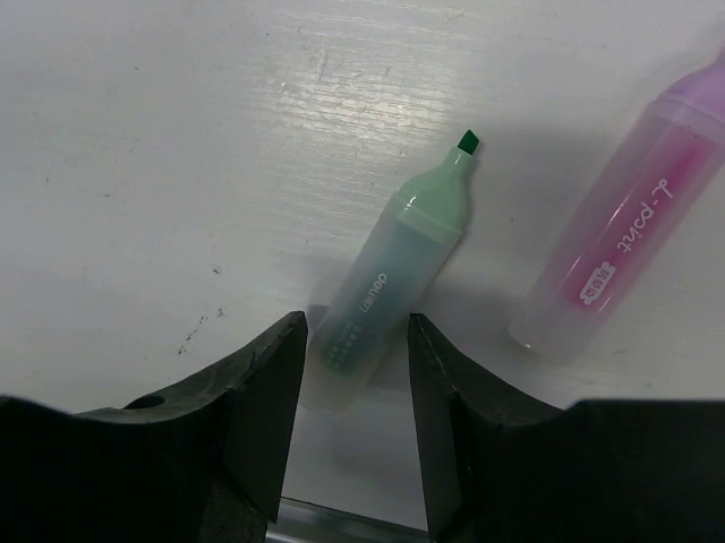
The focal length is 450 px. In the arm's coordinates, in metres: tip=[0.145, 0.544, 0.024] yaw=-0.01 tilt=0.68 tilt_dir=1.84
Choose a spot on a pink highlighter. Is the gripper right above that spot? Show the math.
Pink highlighter: pixel (671, 155)
Going straight down, the gripper lands at: (355, 325)
Offset right in the image ~ 0.088 m
Offset up in the image ~ 0.055 m
Image right, in the arm's axes = (cos(yaw), sin(yaw)) = (cos(-0.01), sin(-0.01)) = (1.000, -0.010)
Image up, in the arm's axes = (-sin(yaw), cos(yaw)) = (0.010, 1.000)
Move = offset right * image right + offset up * image up = 0.088 * (1.000, -0.010) + 0.055 * (0.010, 1.000) = (0.089, 0.054) m
Goal = tip + move = (0.145, 0.544) + (0.089, 0.054) = (0.234, 0.598) m
Distance to move = sqrt(0.089**2 + 0.054**2) = 0.104 m
Lined up (within 0.02 m)? 0.104 >= 0.02, so no
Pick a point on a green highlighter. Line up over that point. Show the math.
Green highlighter: pixel (419, 229)
Going straight down, the gripper lands at: (355, 325)
Offset right in the image ~ 0.021 m
Offset up in the image ~ 0.033 m
Image right, in the arm's axes = (cos(yaw), sin(yaw)) = (cos(-0.01), sin(-0.01)) = (1.000, -0.010)
Image up, in the arm's axes = (-sin(yaw), cos(yaw)) = (0.010, 1.000)
Move = offset right * image right + offset up * image up = 0.021 * (1.000, -0.010) + 0.033 * (0.010, 1.000) = (0.021, 0.033) m
Goal = tip + move = (0.145, 0.544) + (0.021, 0.033) = (0.166, 0.577) m
Distance to move = sqrt(0.021**2 + 0.033**2) = 0.039 m
Lined up before the move (within 0.02 m)? 0.039 >= 0.02, so no
